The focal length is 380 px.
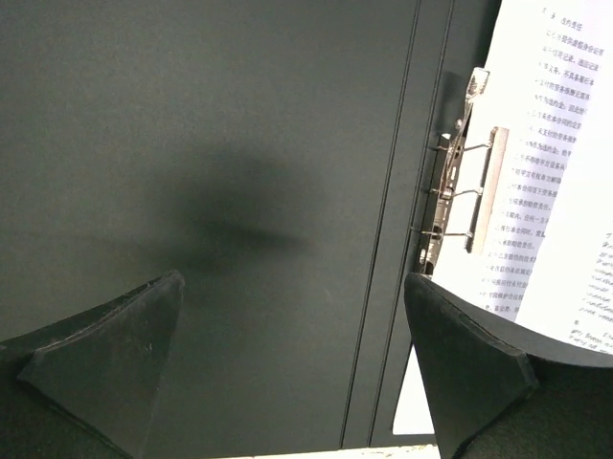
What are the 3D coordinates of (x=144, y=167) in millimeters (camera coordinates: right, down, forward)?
(-78, -31, 177)

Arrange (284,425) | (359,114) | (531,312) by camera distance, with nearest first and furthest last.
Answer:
(359,114) → (284,425) → (531,312)

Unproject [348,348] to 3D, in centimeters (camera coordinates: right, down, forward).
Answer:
(2.3, 6.9, 22.4)

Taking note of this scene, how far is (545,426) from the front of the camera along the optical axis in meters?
0.06

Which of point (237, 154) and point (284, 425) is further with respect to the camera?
point (284, 425)

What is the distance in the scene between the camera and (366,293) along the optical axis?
0.721 feet

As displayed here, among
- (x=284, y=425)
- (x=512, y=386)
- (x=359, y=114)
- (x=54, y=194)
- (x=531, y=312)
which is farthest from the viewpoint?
(x=531, y=312)

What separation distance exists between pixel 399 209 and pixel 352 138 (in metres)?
0.05

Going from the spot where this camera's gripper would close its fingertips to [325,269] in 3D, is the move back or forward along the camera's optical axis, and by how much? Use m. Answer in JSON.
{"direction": "forward", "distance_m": 0.061}

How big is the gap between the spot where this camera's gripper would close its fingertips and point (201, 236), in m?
0.07

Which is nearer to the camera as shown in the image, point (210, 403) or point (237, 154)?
point (237, 154)

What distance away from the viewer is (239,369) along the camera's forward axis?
0.21m

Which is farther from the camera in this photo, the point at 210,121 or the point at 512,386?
the point at 210,121

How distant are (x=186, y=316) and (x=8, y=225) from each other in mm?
90

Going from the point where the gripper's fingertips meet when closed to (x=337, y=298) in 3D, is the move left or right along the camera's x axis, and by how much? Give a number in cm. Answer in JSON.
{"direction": "right", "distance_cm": 2.3}

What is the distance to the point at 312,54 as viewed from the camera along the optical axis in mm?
185

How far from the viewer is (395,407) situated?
243mm

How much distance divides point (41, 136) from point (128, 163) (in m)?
0.04

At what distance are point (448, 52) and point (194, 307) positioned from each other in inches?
7.61

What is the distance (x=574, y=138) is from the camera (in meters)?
0.23

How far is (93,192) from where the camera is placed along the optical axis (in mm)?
174

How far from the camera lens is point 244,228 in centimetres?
19.4

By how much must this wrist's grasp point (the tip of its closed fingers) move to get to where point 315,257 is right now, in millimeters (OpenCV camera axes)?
(10, -6, 58)

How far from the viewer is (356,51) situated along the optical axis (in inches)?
7.49

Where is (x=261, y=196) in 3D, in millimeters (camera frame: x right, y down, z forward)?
(-25, -19, 193)

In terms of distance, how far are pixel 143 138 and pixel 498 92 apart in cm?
19.3

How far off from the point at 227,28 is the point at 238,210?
86 millimetres
